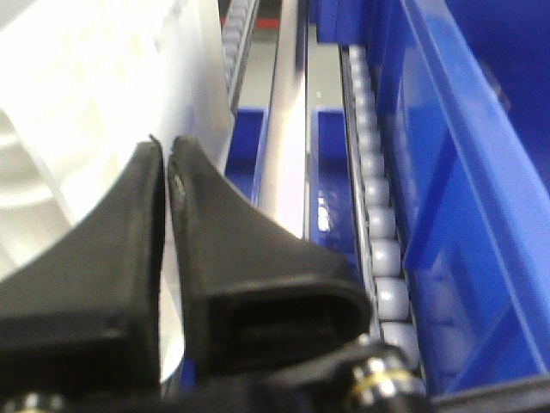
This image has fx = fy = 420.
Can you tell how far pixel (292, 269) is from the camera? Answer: 2.4 inches
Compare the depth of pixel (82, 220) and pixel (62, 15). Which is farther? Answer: pixel (62, 15)
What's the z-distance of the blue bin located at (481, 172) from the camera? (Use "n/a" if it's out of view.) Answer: 5.7 inches
